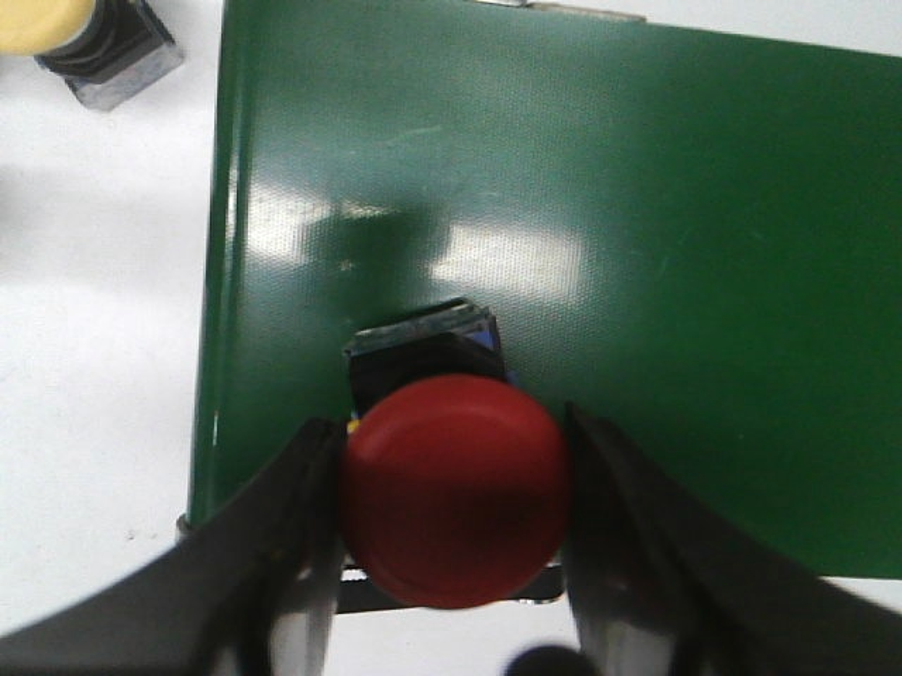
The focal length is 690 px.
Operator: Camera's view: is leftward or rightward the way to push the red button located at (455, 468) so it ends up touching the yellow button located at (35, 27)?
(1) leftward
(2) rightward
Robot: (1) leftward
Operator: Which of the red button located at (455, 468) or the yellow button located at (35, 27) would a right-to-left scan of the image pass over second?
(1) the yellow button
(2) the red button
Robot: (1) the yellow button
